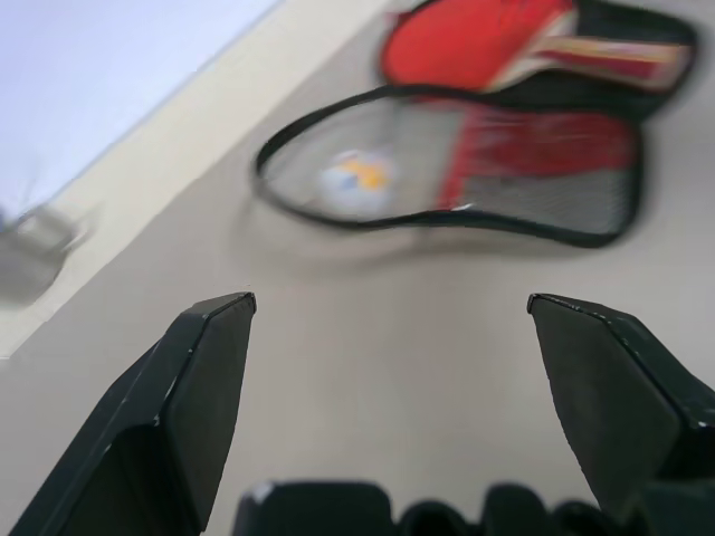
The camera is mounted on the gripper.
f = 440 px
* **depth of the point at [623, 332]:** 7.3 centimetres
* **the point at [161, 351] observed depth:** 6.8 centimetres
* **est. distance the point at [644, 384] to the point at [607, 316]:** 1.5 centimetres
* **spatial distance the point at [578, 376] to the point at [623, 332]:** 1.5 centimetres
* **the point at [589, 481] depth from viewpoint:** 7.7 centimetres
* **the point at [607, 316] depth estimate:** 7.7 centimetres
